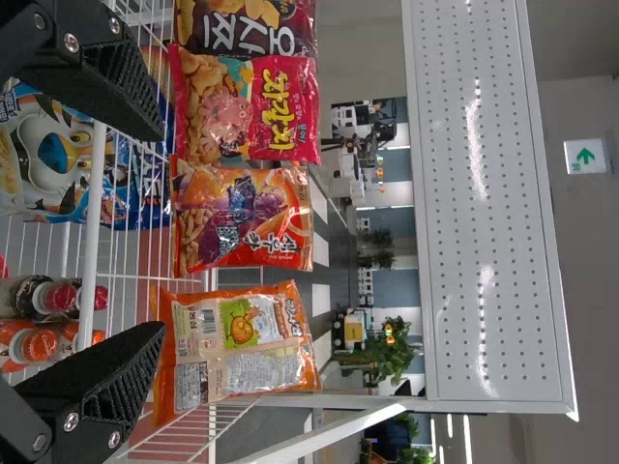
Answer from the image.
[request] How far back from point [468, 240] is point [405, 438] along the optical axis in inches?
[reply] My estimate is 139.9 inches.
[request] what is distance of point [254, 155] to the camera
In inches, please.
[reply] It's roughly 23.4 inches from the lens.
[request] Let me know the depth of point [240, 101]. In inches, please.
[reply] Around 22.2 inches.
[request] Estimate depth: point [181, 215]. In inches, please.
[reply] 21.0 inches, roughly.
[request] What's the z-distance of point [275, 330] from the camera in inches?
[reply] Estimated at 21.2 inches.
